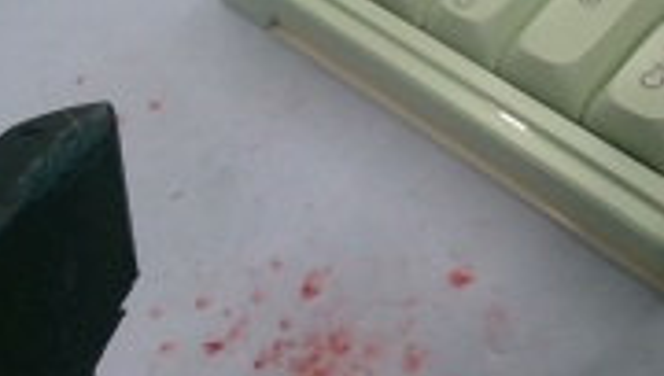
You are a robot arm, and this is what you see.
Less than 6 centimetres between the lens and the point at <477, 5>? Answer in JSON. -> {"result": false}
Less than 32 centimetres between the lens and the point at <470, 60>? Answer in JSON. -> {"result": true}
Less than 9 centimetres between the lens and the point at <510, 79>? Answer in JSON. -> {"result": false}
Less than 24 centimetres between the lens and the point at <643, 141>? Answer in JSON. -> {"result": true}
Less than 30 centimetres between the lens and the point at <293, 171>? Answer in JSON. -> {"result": true}
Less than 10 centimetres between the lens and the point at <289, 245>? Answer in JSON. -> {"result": false}
